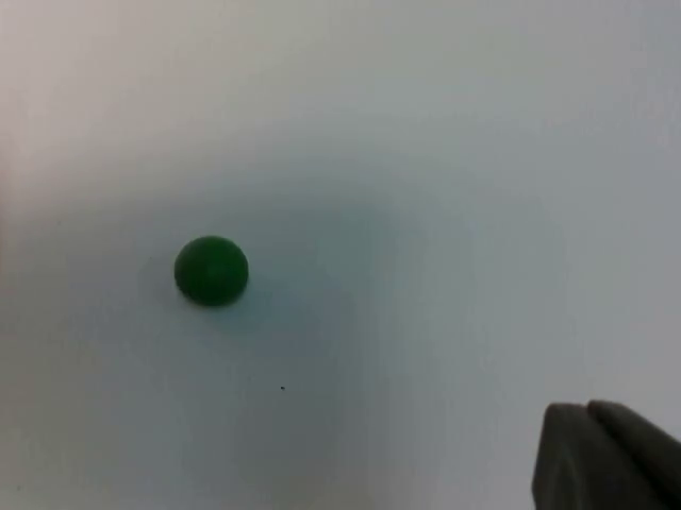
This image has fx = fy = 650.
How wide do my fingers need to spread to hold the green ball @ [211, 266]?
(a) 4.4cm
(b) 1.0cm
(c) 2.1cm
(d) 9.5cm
a
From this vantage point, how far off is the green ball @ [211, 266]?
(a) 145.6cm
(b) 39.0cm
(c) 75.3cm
b
